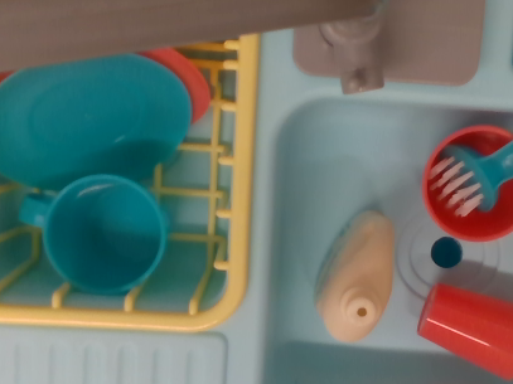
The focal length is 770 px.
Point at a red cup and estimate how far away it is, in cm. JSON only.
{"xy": [478, 329], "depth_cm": 40.3}
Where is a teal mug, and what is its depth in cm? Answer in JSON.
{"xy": [105, 233], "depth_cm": 41.4}
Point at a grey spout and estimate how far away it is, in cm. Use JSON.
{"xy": [155, 6], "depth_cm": 18.3}
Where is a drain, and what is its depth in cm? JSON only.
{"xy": [445, 252], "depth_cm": 43.5}
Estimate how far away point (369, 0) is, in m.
0.23
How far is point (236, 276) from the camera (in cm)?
36.1
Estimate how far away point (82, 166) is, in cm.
39.3
